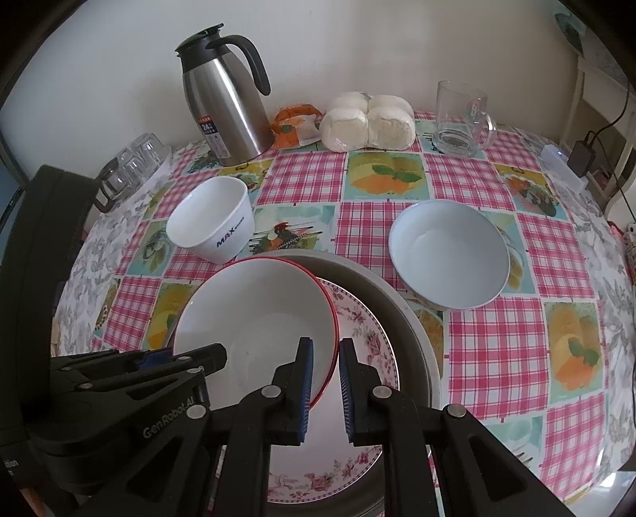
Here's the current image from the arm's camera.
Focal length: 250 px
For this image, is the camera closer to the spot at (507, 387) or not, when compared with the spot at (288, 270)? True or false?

false

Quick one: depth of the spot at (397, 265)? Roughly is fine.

Approximately 198 millimetres.

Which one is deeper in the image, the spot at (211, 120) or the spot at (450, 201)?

It would be the spot at (211, 120).

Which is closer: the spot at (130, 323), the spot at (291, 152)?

The closer one is the spot at (130, 323).

